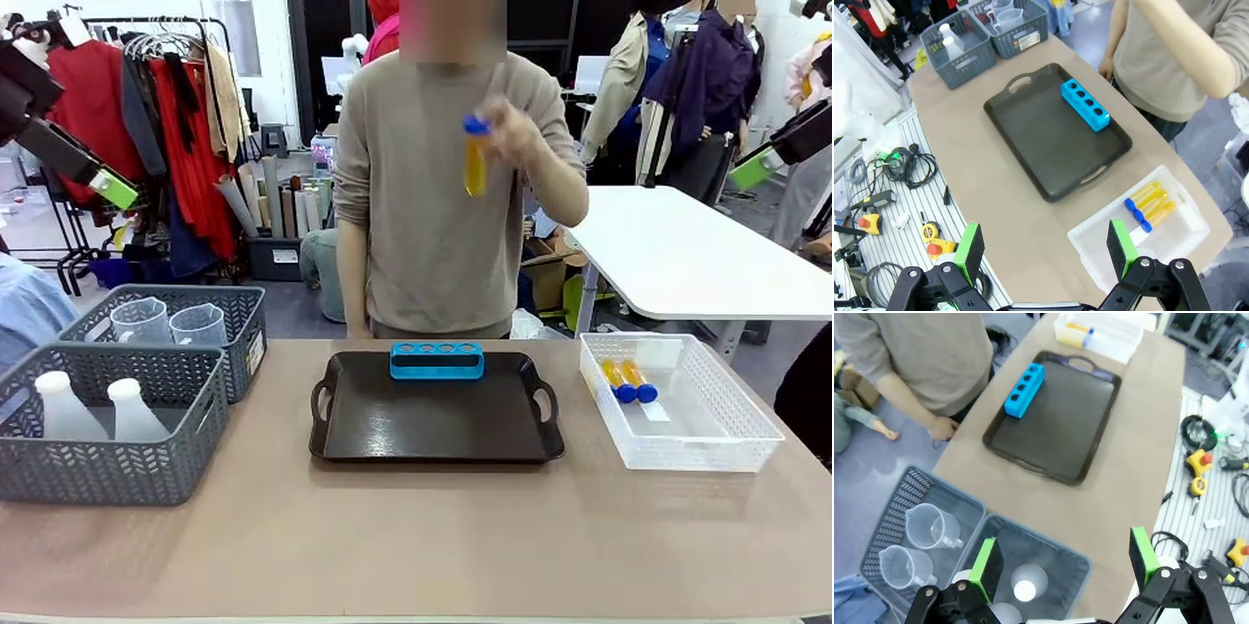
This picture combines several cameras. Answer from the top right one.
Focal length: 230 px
**Question:** The blue four-hole rack at (1086, 105) nearer to the lens than the floor at (899, 195)?
**Answer:** yes

**Question:** Give me the depth of the spot at pixel (1153, 181). [millimeters] Digits only.
**Answer:** 555

**Question:** How far away from the viewer does the spot at pixel (975, 98) sit? [millimeters] Digits only.
**Answer:** 769

